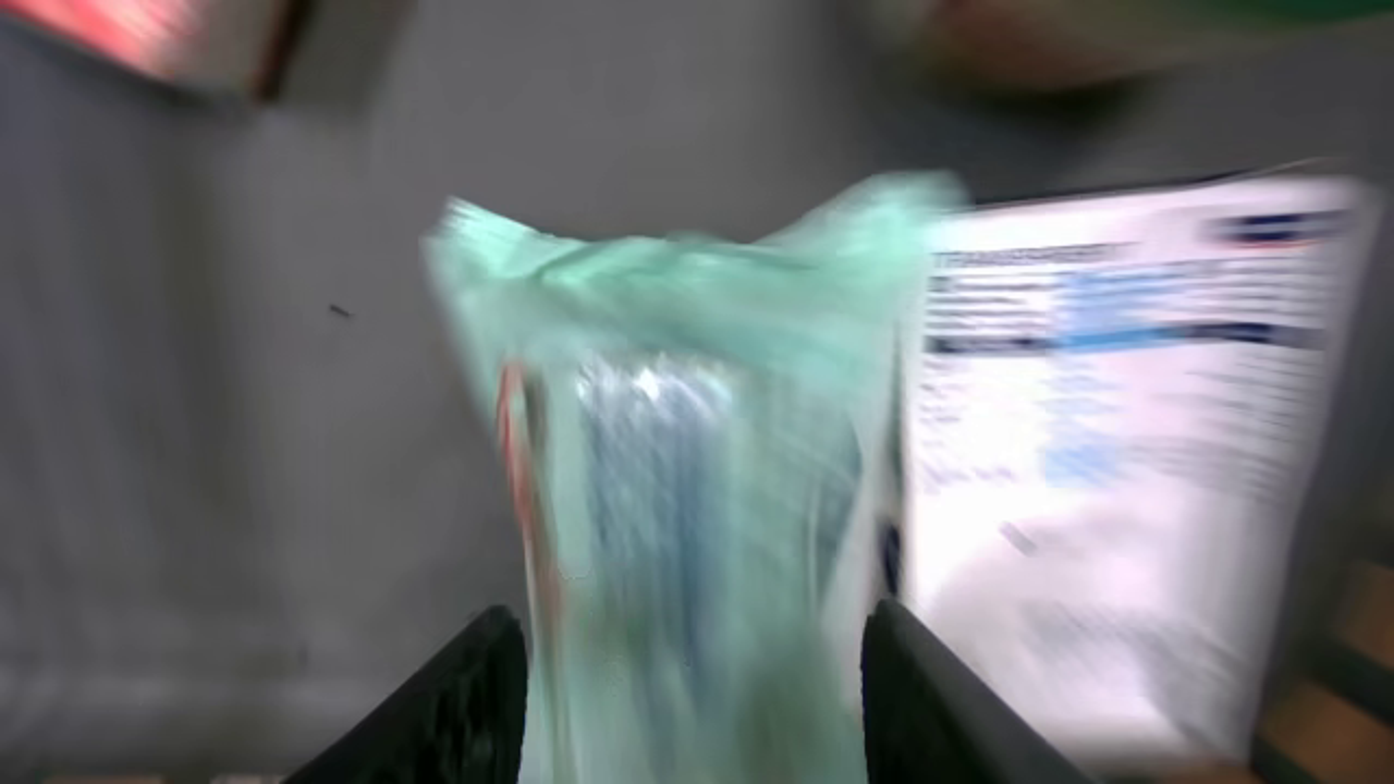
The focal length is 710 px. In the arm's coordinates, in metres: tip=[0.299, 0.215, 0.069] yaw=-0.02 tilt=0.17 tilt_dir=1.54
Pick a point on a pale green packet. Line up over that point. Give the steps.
Pale green packet: at (678, 414)
Where the gripper would land: (694, 511)
Offset right in the picture ≈ -0.002 m
Offset up in the picture ≈ 0.019 m
Picture right, in the arm's axes = (cos(yaw), sin(yaw)) = (cos(-0.02), sin(-0.02)) = (1.000, -0.020)
Picture up, in the arm's axes = (-sin(yaw), cos(yaw)) = (0.020, 1.000)
Move = offset right * picture right + offset up * picture up = -0.002 * (1.000, -0.020) + 0.019 * (0.020, 1.000) = (-0.002, 0.019) m
Target = tip + move = (0.299, 0.215) + (-0.002, 0.019) = (0.297, 0.234) m
Distance to move = sqrt((-0.002)^2 + 0.019^2) = 0.019 m
Lined up before moving (within 0.02 m)? 0.019 < 0.02, so yes
